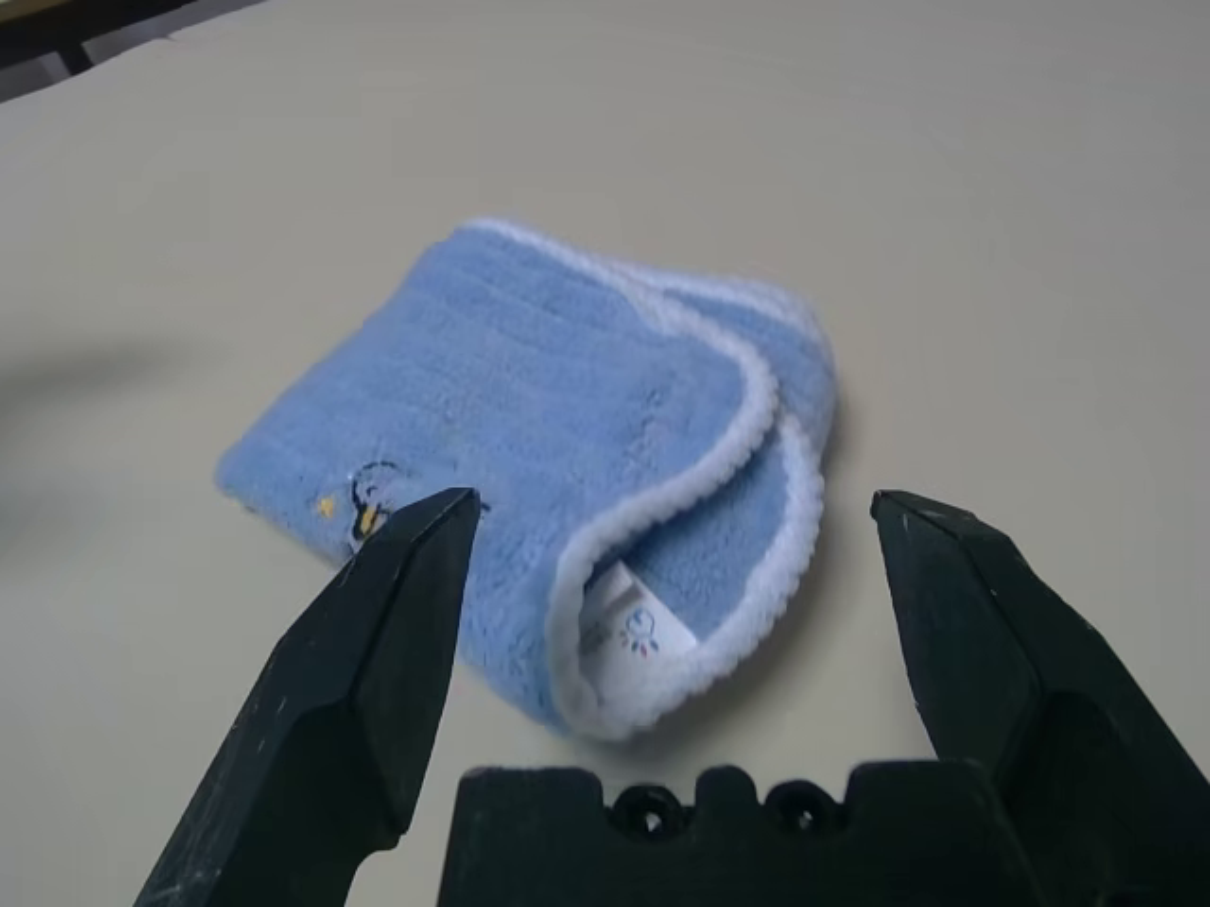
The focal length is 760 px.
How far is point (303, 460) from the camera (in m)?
0.216
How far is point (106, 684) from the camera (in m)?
0.202
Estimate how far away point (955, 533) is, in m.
0.100
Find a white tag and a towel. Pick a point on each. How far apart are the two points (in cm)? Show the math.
White tag: pixel (632, 632), depth: about 16.5 cm
Towel: pixel (632, 414), depth: about 19.6 cm
Gap across the image: about 4.9 cm
Depth gap = 19.6 - 16.5 = 3.1 cm
Distance = sqrt(gap across the image^2 + depth gap^2) = sqrt(4.9^2 + 3.1^2) = 5.8 cm
